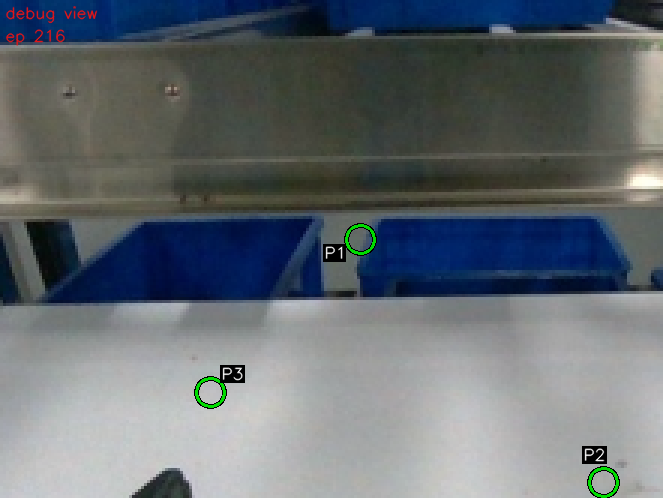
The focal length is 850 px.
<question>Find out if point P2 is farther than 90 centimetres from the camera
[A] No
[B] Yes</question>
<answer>A</answer>
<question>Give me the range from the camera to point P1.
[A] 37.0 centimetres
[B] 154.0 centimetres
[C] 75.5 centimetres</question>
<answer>B</answer>
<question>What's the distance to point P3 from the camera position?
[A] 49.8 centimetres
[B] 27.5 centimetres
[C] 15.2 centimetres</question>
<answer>A</answer>
